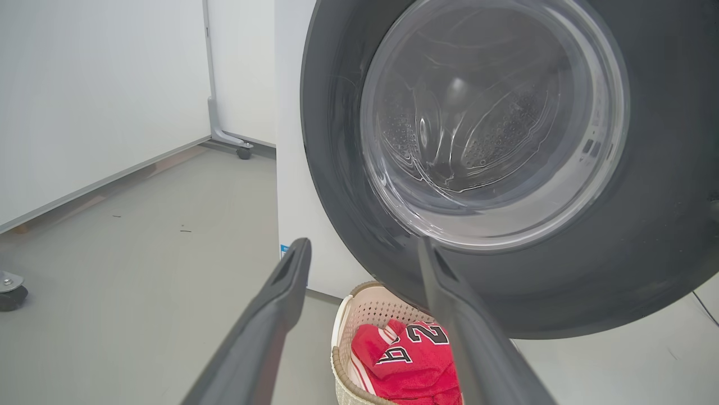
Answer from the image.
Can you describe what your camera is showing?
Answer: My gripper is in front of a front-loading washing machine with a dark round door, and a basket holding red clothing sits on the grey floor below.
Out of the surface at (211, 30) and the surface at (89, 380), which is closer in? Return JSON.
Answer: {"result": "surface at (89, 380)"}
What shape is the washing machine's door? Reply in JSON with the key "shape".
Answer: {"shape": "round"}
camera to the jersey at (404, 360) distance pls
In centimeters, please. Return JSON.
Answer: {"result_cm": 43.5}
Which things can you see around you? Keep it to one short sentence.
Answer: I can see a washing machine, a laundry basket, red clothing, white panels, caster wheels and my gripper's fingers.
how far away is the surface at (101, 81) from the camera in this shot
In centimeters, please. Return JSON.
Answer: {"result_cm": 73.2}
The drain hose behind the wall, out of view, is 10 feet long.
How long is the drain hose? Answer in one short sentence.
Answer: The drain hose is 10 feet long.
